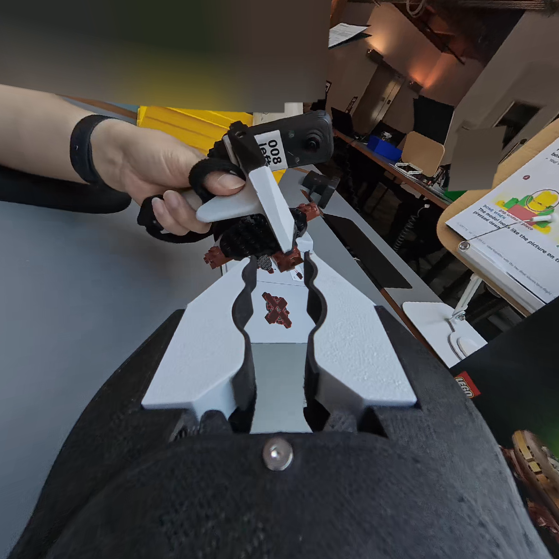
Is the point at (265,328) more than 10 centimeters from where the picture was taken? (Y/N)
Y.
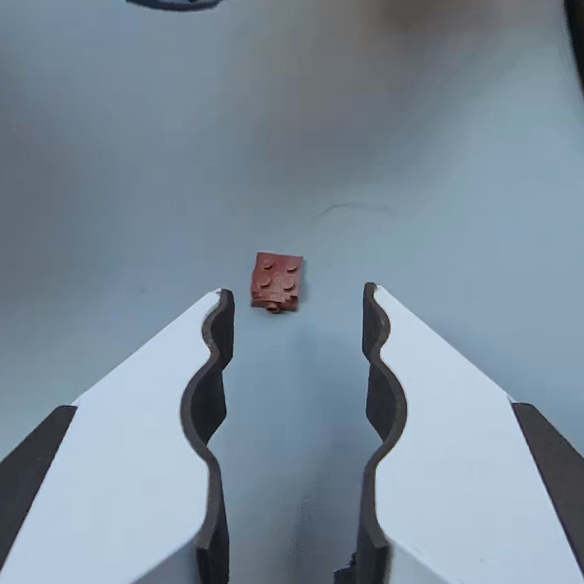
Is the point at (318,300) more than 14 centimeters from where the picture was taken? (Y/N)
Y.
